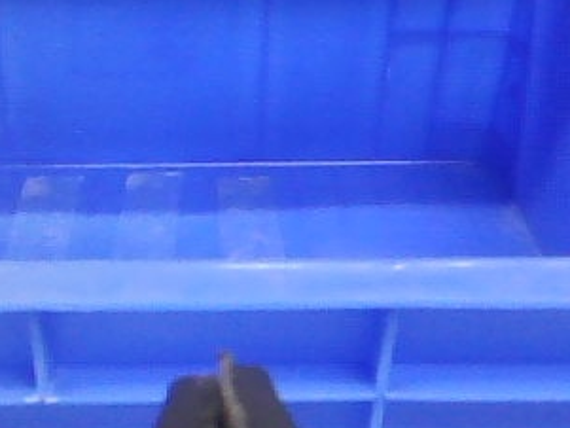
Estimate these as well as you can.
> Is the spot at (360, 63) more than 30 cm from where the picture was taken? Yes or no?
Yes.
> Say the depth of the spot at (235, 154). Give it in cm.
Roughly 48.2 cm from the viewpoint.
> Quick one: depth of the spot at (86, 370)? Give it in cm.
Roughly 17.8 cm.
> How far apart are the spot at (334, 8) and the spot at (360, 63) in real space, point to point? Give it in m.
0.032 m or so.
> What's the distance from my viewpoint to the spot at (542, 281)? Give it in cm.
Approximately 17.2 cm.
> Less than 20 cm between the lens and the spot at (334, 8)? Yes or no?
No.
